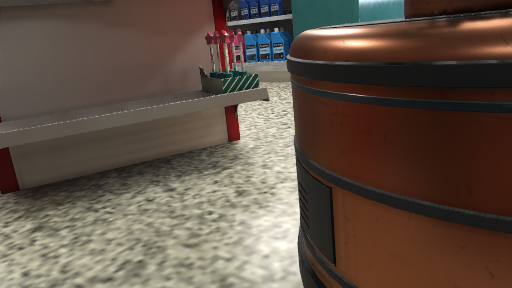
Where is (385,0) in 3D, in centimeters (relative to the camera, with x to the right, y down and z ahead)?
(114.8, -127.2, 362.4)

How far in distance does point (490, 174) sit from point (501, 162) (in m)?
0.011

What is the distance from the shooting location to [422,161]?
0.319 m

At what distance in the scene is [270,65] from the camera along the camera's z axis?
404.0cm

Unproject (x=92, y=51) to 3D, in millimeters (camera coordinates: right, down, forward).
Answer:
(-570, -323, 1426)

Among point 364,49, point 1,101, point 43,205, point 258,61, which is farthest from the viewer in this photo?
point 258,61

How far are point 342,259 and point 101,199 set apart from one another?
0.986m

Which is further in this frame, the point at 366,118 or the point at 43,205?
the point at 43,205

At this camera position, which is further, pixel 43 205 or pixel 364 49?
pixel 43 205

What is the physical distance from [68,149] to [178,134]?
1.325ft

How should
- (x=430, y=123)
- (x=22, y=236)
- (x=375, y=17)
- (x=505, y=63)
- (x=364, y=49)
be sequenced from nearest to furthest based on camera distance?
(x=505, y=63), (x=430, y=123), (x=364, y=49), (x=22, y=236), (x=375, y=17)

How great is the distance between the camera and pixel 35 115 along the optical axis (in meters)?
1.380

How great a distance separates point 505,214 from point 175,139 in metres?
1.432

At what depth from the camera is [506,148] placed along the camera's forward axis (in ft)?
0.913

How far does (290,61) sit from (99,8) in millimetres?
1168

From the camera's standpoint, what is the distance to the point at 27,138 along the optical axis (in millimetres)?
1116

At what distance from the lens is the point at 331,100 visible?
38.8 centimetres

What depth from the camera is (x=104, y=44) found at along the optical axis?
144.0 centimetres

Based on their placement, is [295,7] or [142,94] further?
[295,7]

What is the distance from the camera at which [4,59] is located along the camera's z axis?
130.8cm

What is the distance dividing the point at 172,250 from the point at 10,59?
894mm

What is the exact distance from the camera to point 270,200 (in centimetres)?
110.8

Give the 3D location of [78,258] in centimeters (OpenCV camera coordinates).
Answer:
(-39.2, 25.3, 90.4)
